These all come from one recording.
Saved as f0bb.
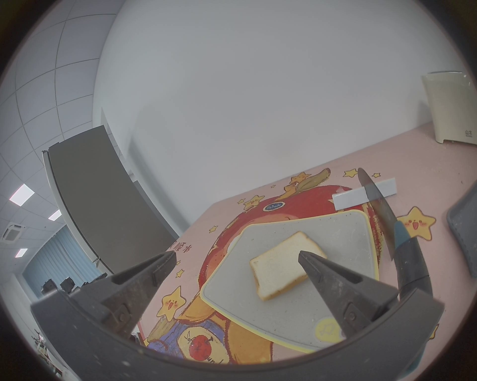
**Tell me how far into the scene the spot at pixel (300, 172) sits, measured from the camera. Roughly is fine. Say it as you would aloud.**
four hundred twenty-six millimetres

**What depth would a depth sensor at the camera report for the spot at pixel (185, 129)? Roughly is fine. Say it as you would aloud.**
five hundred sixty-eight millimetres

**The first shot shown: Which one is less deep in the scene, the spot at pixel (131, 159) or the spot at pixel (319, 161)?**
the spot at pixel (319, 161)

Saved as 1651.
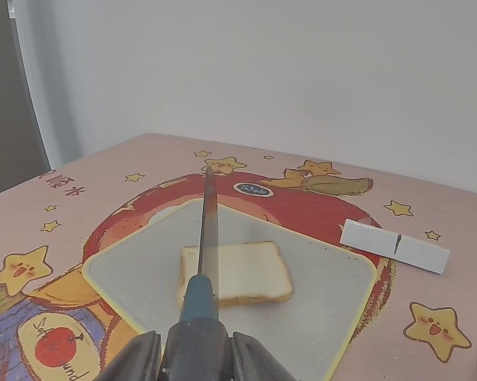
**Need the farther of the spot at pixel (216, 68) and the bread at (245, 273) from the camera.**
the spot at pixel (216, 68)

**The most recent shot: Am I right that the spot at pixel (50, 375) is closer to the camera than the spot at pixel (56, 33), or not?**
yes

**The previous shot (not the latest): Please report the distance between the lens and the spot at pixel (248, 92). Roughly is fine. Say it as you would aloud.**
three hundred seventy-five millimetres

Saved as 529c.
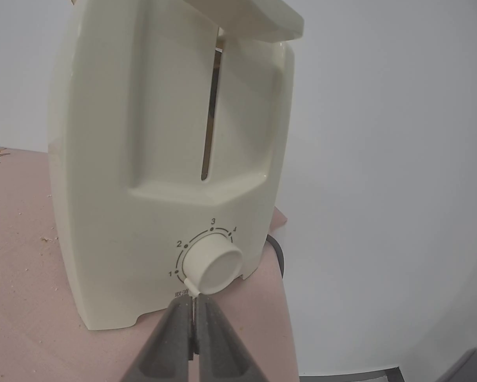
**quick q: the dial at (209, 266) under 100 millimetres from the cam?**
yes

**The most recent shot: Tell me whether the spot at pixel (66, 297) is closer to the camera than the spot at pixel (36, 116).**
yes

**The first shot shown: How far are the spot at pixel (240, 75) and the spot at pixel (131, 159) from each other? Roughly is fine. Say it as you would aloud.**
one thousand two hundred sixteen millimetres

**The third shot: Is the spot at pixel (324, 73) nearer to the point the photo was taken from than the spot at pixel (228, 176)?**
no

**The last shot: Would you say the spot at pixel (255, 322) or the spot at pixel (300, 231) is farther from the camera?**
the spot at pixel (300, 231)

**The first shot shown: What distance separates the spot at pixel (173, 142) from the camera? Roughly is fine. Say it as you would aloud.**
six hundred forty-five millimetres

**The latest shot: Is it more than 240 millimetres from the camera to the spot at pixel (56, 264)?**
no

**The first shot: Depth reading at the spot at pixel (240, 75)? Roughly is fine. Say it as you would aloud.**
three hundred fifty-one millimetres

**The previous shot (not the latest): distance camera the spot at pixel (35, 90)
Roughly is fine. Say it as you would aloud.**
one thousand thirty-nine millimetres

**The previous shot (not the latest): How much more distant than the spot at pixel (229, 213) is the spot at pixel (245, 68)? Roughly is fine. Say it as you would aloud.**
one hundred seventy-five millimetres

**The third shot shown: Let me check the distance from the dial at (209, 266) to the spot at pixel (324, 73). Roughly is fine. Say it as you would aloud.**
three hundred forty-eight millimetres

